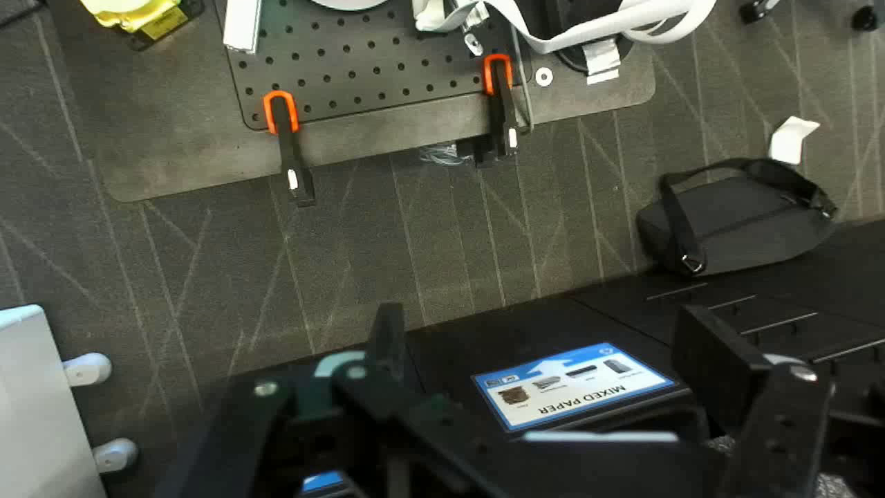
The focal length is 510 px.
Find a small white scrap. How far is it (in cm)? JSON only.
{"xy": [794, 140], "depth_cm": 149.2}
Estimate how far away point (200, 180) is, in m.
0.51
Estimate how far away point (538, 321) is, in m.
1.22
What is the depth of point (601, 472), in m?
0.09
